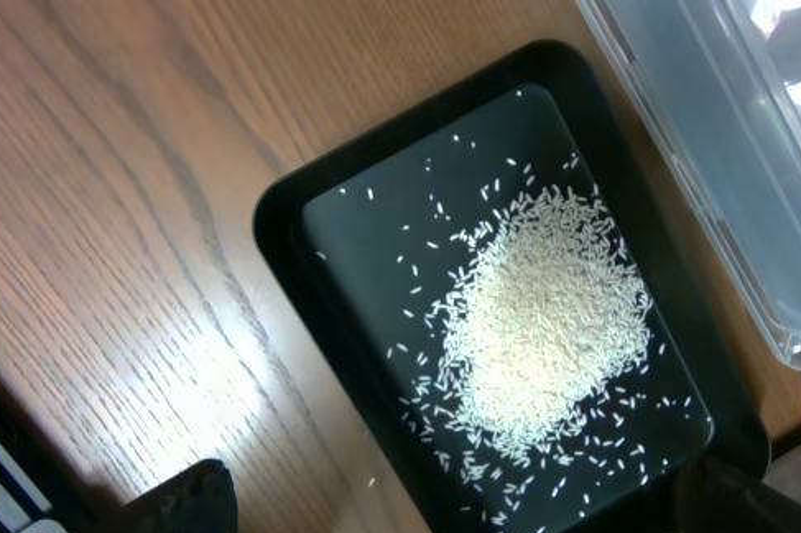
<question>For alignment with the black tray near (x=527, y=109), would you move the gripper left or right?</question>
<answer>Looks like right.</answer>
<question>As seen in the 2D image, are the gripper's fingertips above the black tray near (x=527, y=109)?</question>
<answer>No.</answer>
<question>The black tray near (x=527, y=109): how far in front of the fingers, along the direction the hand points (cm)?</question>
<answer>24.3 centimeters from the fingertips.</answer>
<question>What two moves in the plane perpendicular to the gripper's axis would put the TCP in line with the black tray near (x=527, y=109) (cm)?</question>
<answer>Move 4.2 centimeters to the right and 3.5 centimeters up.</answer>
